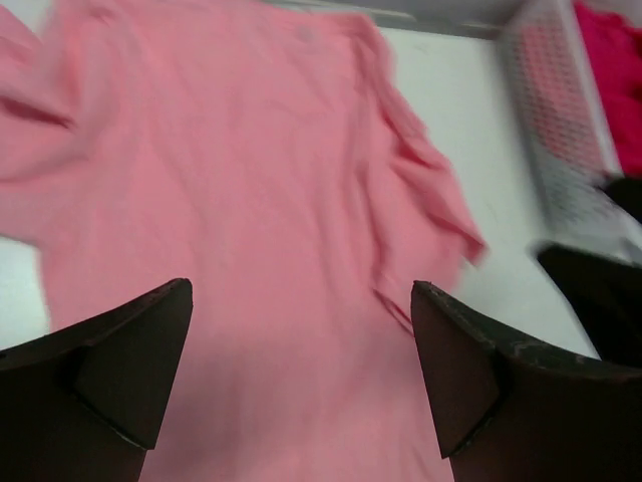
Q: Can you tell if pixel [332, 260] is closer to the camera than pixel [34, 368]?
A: No.
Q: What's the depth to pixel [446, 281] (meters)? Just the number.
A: 0.417
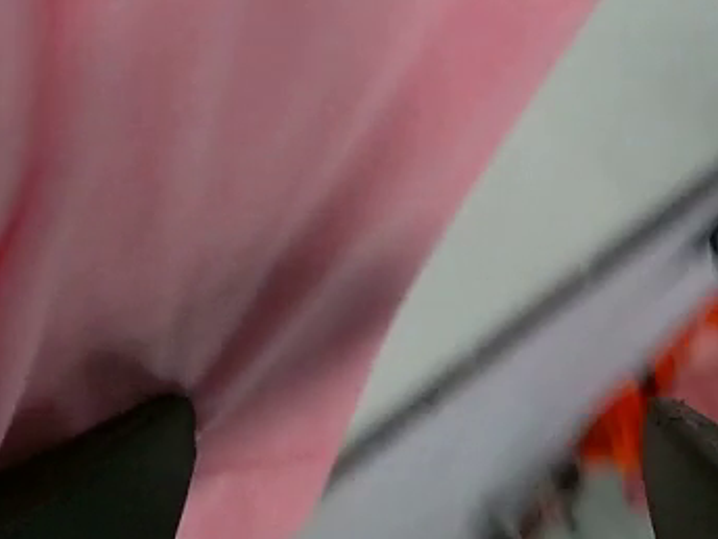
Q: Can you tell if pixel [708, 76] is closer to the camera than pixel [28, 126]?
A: No.
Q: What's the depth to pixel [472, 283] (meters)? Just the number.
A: 0.218
